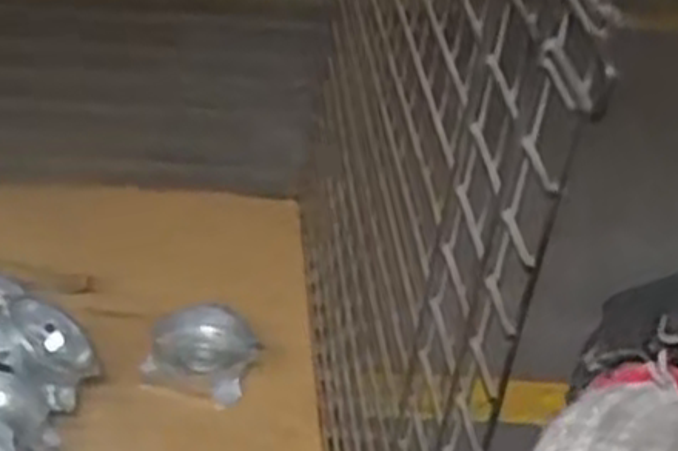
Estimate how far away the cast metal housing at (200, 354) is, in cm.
135.2
